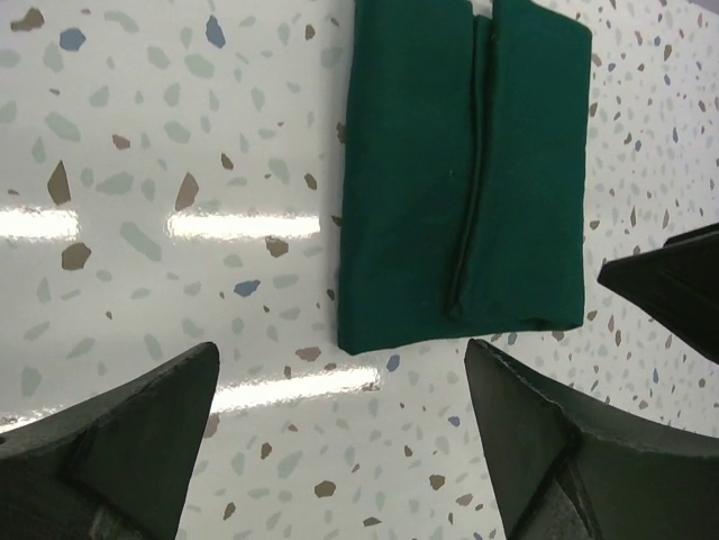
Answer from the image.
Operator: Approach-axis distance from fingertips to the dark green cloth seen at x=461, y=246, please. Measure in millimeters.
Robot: 189 mm or so.
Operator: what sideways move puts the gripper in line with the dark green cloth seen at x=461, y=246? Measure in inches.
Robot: Maybe 3.6 in to the right.
